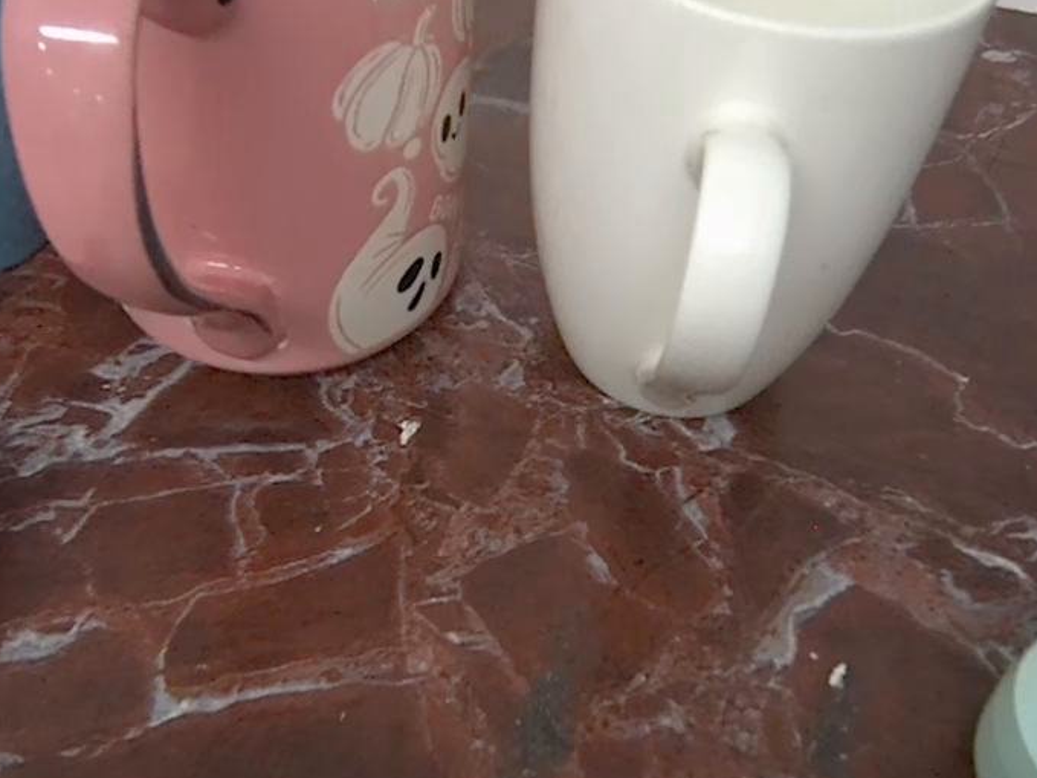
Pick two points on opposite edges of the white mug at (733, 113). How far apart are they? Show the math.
Actual size ≈ 7.2 cm
Opposite edges: (532, 92), (934, 135)
Size in pixels = √((934 − 532)² + (135 − 92)²) = 404 px
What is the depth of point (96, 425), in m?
0.226
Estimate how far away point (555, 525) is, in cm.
22.0
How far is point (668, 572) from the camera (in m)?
0.214
